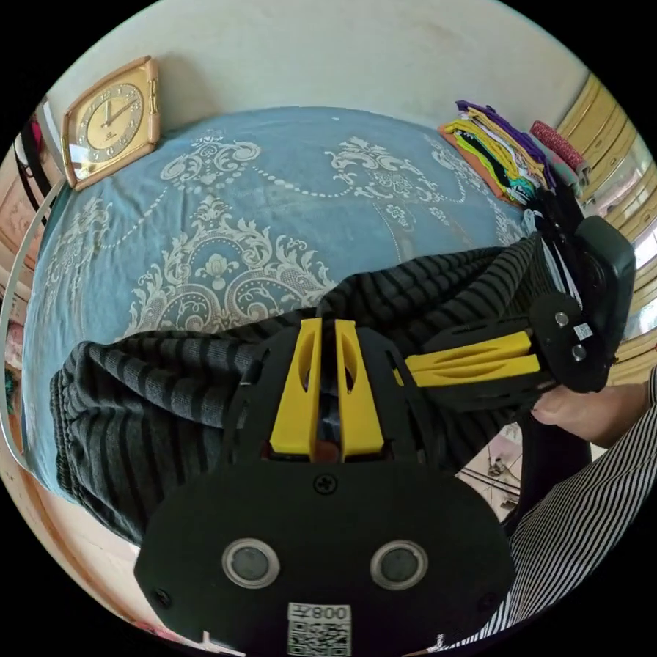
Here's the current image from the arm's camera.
### Distance of the point at (224, 273) from the lens?
About 272 mm

### What's the depth of the point at (279, 238) in this frame?
About 303 mm

### Tell me the distance from the viewpoint to the point at (399, 224).
About 354 mm

